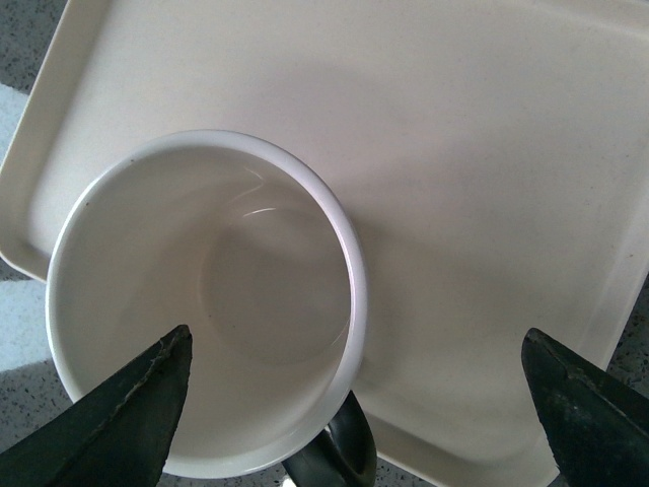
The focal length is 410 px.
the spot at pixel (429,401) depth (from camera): 18 cm
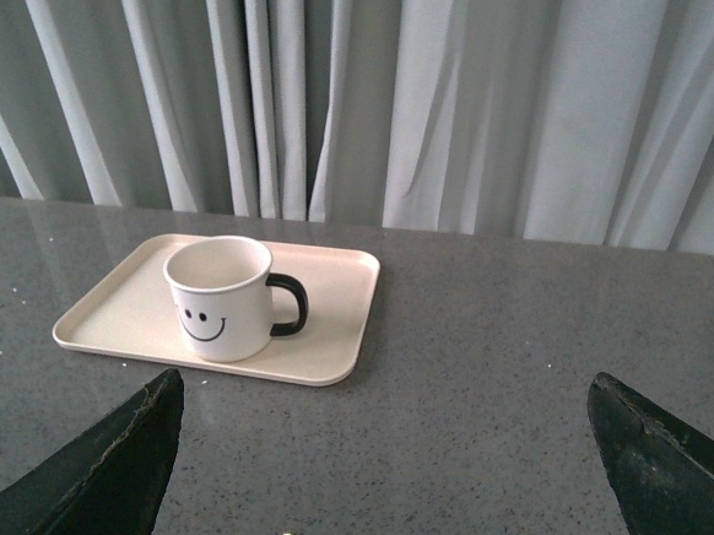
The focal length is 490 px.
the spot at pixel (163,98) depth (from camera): 64 cm
